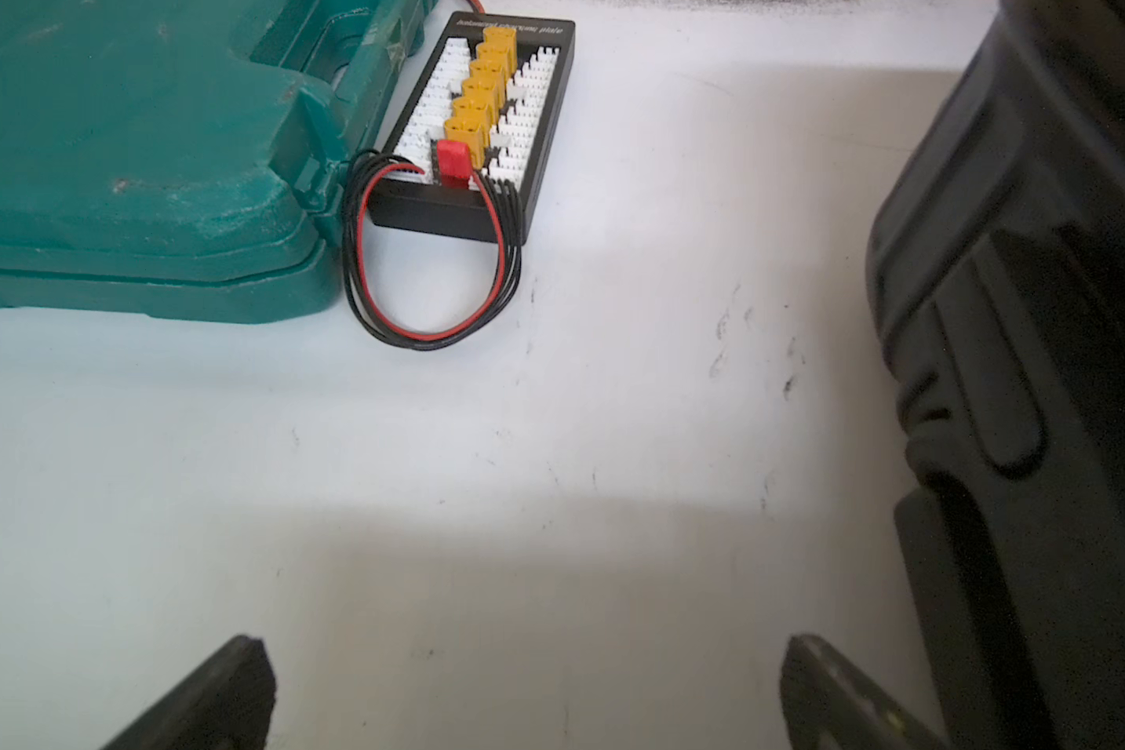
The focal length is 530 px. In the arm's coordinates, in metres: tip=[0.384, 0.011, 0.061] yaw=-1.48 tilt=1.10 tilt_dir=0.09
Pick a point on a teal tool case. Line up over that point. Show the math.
Teal tool case: pixel (98, 139)
Going straight down, the gripper lands at: (524, 692)
Gap right in the image ≈ -0.133 m
Gap up in the image ≈ 0.133 m
Image right, in the arm's axes = (cos(yaw), sin(yaw)) = (cos(-1.48), sin(-1.48)) = (0.091, -0.996)
Image up, in the arm's axes = (-sin(yaw), cos(yaw)) = (0.996, 0.091)
Move = gap right × image right + gap up × image up = -0.133 × (0.091, -0.996) + 0.133 × (0.996, 0.091) = (0.120, 0.145) m
New position = tip + move = (0.384, 0.011) + (0.120, 0.145) = (0.504, 0.156) m
Length of the move = √(0.120² + 0.145²) = 0.188 m
Lined up to begin with (within 0.02 m)? 0.188 ≥ 0.02, so no
